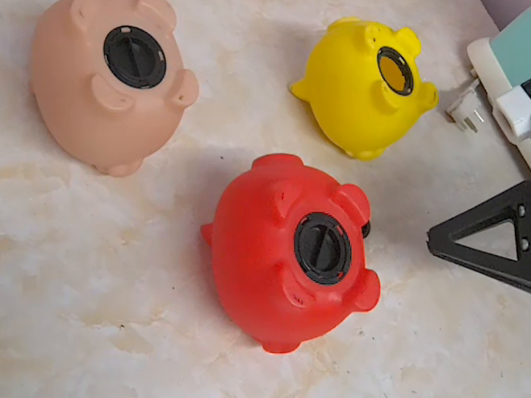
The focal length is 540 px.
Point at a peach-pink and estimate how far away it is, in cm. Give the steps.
Location: (135, 57)
Opposite edges: (37, 101), (180, 54)
Apparent size = √((180 - 37)² + (101 - 54)²) = 151 px
Physical size ≈ 9.9 cm
Depth = focal length · physical size / apparent size = 540 · 9.9 / 151 = 35.4 cm
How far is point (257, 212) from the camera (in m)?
0.335
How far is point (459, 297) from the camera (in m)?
0.499
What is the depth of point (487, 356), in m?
0.477
